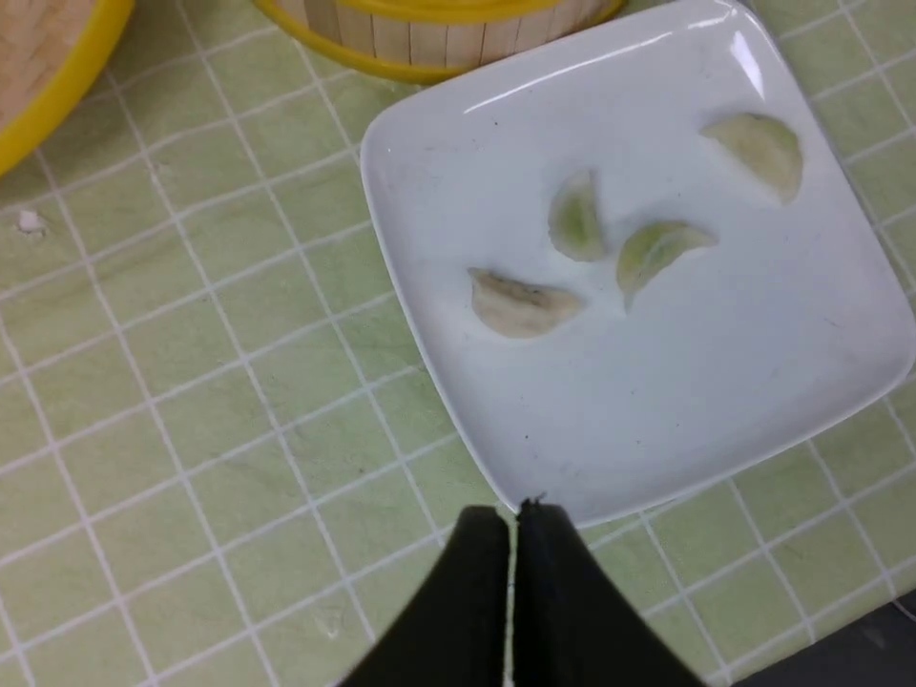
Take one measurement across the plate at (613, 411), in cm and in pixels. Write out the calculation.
Actual span ≈ 23.7 cm
Edges: (538, 48), (729, 473)
Span in pixels = √((729 − 538)² + (473 − 48)²) = 466 px
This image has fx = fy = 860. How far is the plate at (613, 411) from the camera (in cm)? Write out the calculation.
Distance = focal length × actual span / span in pixels = 860 × 23.7 / 466 = 43.7 cm
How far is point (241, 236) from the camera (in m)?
0.433
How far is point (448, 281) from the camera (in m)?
0.433
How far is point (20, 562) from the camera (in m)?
0.396
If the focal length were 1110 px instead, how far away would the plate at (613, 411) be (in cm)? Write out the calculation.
Distance = focal length × actual span / span in pixels = 1110 × 23.7 / 466 = 56.5 cm
